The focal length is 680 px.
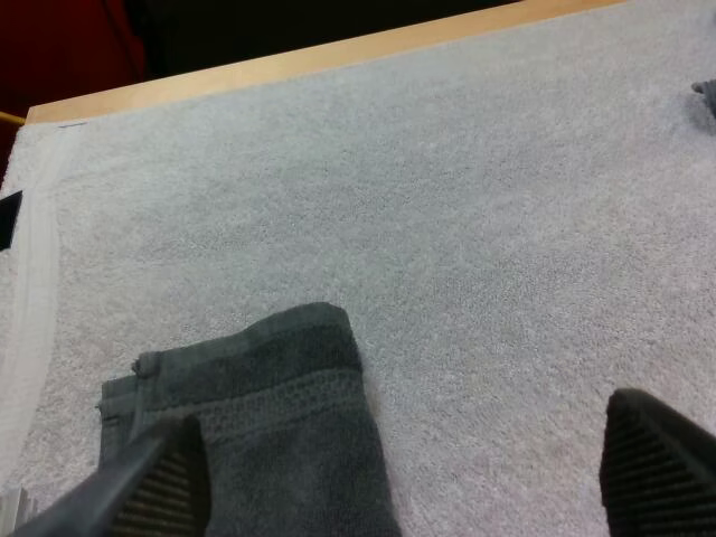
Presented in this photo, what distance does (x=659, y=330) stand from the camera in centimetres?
38.6

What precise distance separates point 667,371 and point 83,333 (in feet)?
1.17

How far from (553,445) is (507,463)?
0.03 m

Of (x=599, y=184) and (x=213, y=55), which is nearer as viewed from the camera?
(x=599, y=184)

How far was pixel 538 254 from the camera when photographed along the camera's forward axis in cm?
43.8

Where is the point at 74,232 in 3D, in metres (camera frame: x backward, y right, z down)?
(-0.522, -0.226, -0.037)

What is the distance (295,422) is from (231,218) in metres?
0.23

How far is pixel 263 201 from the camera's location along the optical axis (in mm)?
516

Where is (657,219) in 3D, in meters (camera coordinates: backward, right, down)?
(-0.444, 0.185, -0.039)

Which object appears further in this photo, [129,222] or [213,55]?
[213,55]

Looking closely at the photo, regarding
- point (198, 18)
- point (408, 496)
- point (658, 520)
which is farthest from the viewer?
point (198, 18)

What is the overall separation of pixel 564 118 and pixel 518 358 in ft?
0.77

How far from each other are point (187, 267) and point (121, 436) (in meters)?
0.16

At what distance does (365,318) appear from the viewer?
42.3 centimetres

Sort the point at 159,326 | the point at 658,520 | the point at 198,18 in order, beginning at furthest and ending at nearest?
the point at 198,18 > the point at 159,326 > the point at 658,520

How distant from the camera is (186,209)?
1.714 ft

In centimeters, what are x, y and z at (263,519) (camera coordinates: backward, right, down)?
(-29.1, -4.6, 10.1)

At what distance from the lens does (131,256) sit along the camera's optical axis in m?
0.49

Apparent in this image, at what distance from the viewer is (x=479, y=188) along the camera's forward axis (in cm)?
49.2

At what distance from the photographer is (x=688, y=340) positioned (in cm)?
37.9

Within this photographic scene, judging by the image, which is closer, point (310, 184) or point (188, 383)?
point (188, 383)

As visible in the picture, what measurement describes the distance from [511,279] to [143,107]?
398 mm

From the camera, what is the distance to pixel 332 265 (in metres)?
0.46
